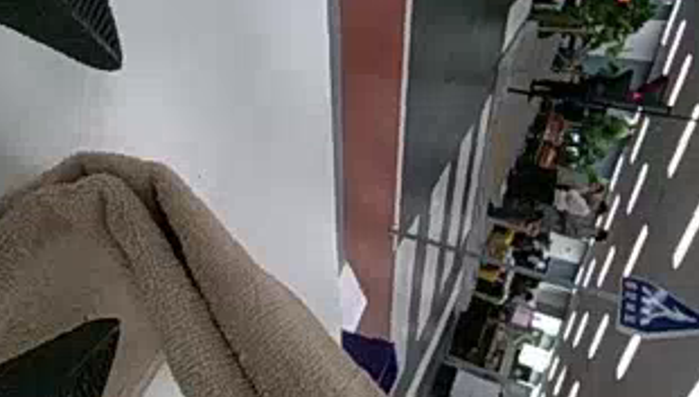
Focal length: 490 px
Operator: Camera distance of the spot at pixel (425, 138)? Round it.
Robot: 391 cm
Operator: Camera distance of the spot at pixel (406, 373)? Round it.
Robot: 568 cm
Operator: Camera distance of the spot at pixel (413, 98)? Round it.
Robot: 341 cm
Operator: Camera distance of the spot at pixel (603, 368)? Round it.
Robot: 724 cm
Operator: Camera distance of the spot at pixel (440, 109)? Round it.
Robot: 410 cm
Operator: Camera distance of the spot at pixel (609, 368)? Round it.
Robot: 698 cm
